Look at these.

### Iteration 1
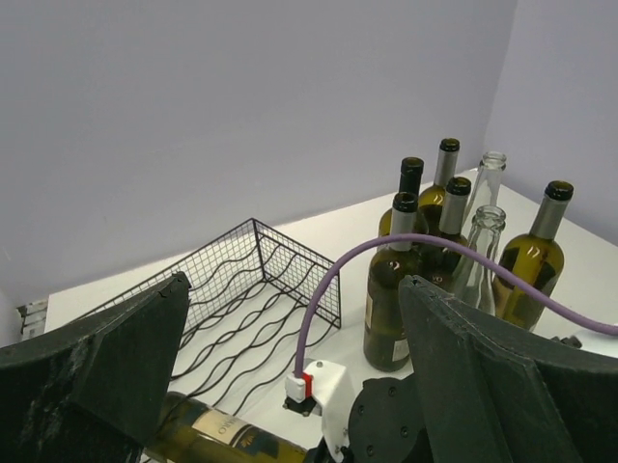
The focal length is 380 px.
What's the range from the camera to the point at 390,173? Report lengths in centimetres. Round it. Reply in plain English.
The range from the camera to the point at 390,173 is 98 cm.

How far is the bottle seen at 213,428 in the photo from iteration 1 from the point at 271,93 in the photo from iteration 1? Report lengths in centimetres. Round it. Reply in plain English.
The distance separating the bottle seen at 213,428 in the photo from iteration 1 and the point at 271,93 in the photo from iteration 1 is roughly 59 cm.


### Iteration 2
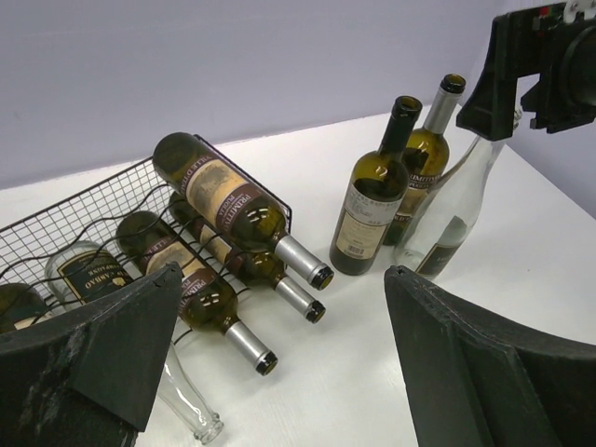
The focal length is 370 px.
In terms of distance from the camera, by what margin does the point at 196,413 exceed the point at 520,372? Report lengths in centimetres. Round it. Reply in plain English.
In this image, the point at 196,413 is behind the point at 520,372 by roughly 34 cm.

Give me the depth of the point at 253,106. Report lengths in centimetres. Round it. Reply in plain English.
The point at 253,106 is at a depth of 73 cm.

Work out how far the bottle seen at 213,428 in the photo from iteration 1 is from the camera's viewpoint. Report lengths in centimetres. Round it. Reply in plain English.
The depth at the bottle seen at 213,428 in the photo from iteration 1 is 42 cm.


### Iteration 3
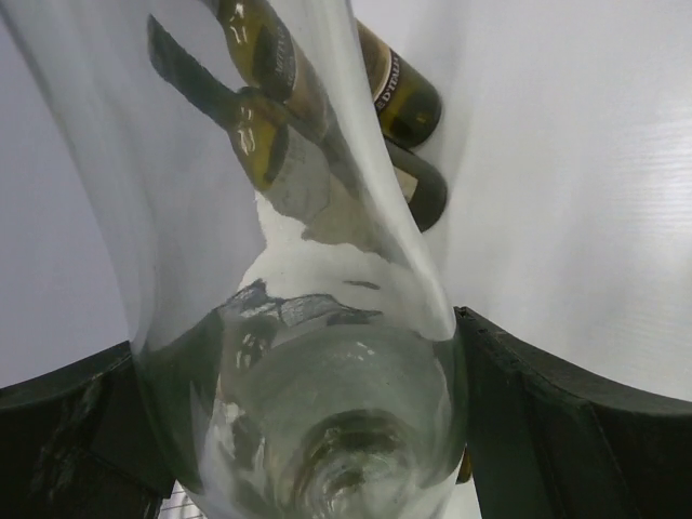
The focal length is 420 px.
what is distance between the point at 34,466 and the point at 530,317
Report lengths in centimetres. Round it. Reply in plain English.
The distance from the point at 34,466 to the point at 530,317 is 32 cm.

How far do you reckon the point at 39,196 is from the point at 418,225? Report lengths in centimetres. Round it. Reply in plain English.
Between the point at 39,196 and the point at 418,225, the distance is 45 cm.

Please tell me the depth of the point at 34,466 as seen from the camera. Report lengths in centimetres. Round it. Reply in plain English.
The point at 34,466 lies at roughly 7 cm from the camera.


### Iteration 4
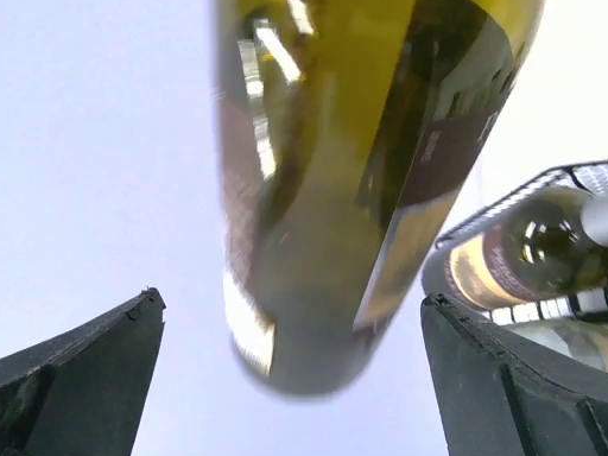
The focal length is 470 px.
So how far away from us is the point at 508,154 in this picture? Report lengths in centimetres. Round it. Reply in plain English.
The z-distance from the camera to the point at 508,154 is 60 cm.

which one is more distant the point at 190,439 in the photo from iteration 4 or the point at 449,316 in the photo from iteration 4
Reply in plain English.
Of the point at 190,439 in the photo from iteration 4 and the point at 449,316 in the photo from iteration 4, the one sitting further away is the point at 190,439 in the photo from iteration 4.

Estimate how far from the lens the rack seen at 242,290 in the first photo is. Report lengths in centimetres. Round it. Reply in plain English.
From where the picture was taken, the rack seen at 242,290 in the first photo is about 73 cm away.

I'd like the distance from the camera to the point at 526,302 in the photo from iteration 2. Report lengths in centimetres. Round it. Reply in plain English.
From the lens, the point at 526,302 in the photo from iteration 2 is about 59 cm away.

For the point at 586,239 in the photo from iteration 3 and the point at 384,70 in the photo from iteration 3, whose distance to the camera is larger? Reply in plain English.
Seen from the camera, of the point at 586,239 in the photo from iteration 3 and the point at 384,70 in the photo from iteration 3 the further one is the point at 384,70 in the photo from iteration 3.

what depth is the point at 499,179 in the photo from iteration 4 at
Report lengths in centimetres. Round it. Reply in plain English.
Seen from the camera, the point at 499,179 in the photo from iteration 4 lies at a depth of 62 cm.

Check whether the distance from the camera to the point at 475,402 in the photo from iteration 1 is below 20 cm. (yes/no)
yes

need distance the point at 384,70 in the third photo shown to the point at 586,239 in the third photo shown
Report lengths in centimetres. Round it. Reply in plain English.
The real-world distance between the point at 384,70 in the third photo shown and the point at 586,239 in the third photo shown is approximately 21 cm.

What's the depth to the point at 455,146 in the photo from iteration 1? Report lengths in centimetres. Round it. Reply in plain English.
The point at 455,146 in the photo from iteration 1 lies at roughly 55 cm from the camera.

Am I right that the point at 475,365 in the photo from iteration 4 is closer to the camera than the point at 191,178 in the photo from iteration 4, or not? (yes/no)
yes

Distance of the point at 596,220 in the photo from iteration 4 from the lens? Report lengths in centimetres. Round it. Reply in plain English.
The point at 596,220 in the photo from iteration 4 has a depth from the camera of 26 cm.

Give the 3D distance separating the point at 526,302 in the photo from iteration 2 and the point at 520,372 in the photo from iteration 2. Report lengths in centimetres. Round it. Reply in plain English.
The distance from the point at 526,302 in the photo from iteration 2 to the point at 520,372 in the photo from iteration 2 is 63 cm.

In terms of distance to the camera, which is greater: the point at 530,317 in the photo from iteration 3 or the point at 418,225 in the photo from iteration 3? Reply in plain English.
Between the point at 530,317 in the photo from iteration 3 and the point at 418,225 in the photo from iteration 3, the greater distance from the camera belongs to the point at 418,225 in the photo from iteration 3.

